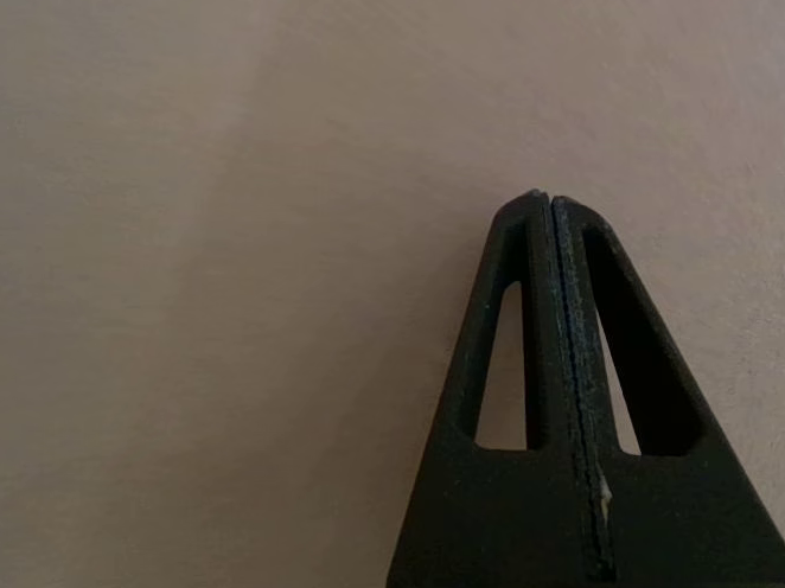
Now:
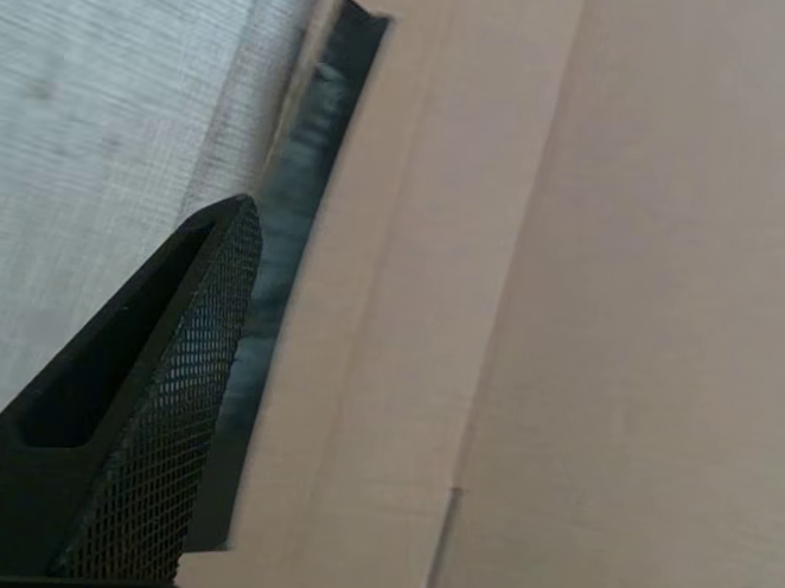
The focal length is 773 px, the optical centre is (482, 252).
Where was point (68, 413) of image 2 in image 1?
on the gripper
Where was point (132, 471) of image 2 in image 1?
on the gripper
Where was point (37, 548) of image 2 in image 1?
on the gripper
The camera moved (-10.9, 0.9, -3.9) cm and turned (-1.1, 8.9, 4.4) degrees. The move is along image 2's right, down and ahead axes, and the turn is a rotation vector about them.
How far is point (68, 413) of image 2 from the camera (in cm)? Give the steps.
Same point in image 1: it moves with the camera, so can't triangulate
Estimated depth ~ 7.9 cm
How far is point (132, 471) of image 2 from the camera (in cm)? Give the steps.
Same point in image 1: it moves with the camera, so can't triangulate
Estimated depth ~ 7.4 cm
